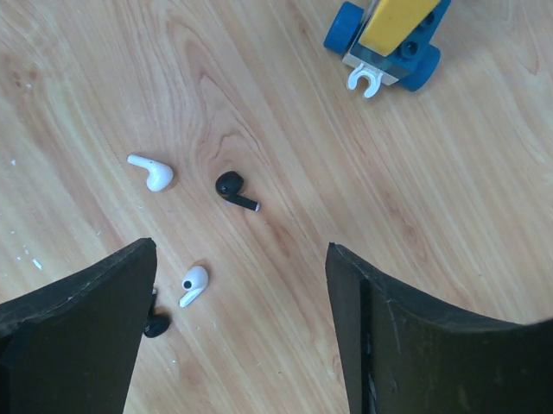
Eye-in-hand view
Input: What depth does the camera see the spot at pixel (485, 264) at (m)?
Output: About 0.254 m.
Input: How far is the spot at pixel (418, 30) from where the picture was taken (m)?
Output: About 0.183 m.
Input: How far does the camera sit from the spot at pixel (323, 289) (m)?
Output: About 0.253 m.
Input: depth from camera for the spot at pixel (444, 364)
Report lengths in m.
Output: About 0.059 m.
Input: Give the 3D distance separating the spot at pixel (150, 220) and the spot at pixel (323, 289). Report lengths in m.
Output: About 0.125 m.
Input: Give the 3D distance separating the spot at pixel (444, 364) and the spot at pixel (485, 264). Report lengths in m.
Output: About 0.225 m.
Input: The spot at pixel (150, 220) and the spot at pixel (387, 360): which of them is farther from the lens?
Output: The spot at pixel (150, 220).
